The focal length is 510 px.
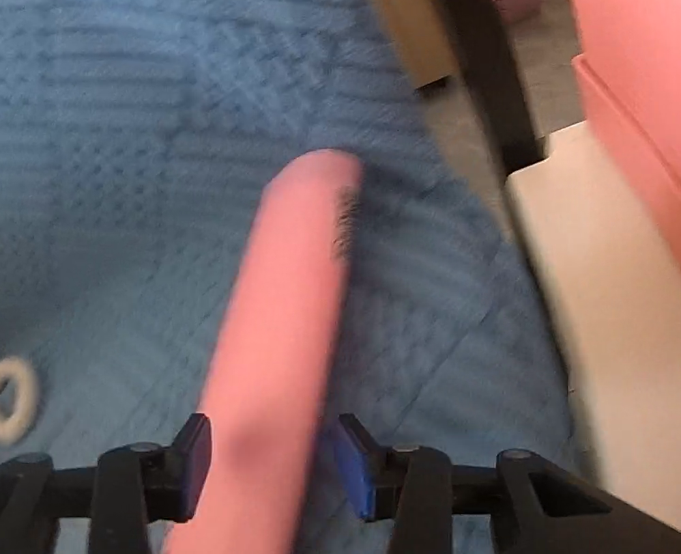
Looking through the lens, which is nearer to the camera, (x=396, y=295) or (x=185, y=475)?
(x=185, y=475)

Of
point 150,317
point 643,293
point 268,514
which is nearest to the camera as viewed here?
point 268,514

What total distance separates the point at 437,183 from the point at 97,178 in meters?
0.154

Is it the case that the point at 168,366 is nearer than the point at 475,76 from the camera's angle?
No

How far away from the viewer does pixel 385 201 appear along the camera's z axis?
0.708 ft

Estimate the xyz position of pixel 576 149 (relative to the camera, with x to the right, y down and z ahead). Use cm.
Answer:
(10.4, -5.6, 20.2)

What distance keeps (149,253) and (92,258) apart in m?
0.034

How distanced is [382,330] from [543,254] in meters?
0.070

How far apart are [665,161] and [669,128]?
1.2 cm

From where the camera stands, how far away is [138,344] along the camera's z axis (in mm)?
240

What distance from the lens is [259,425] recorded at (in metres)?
0.142

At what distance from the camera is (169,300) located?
0.245 m

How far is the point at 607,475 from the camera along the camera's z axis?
13.3 centimetres

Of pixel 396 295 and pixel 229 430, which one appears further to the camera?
pixel 396 295

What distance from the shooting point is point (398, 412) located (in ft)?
0.539

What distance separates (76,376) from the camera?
250mm

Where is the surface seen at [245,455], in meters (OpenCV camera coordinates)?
(-0.026, 0.050, 0.137)

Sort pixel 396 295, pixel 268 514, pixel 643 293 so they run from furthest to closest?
pixel 396 295
pixel 643 293
pixel 268 514

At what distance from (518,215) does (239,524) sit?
0.160m

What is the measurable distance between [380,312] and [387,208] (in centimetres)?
4.8

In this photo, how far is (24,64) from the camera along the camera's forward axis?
0.543 ft

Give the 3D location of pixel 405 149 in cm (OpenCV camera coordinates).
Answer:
(2.7, -5.2, 20.5)

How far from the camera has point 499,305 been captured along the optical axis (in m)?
0.179
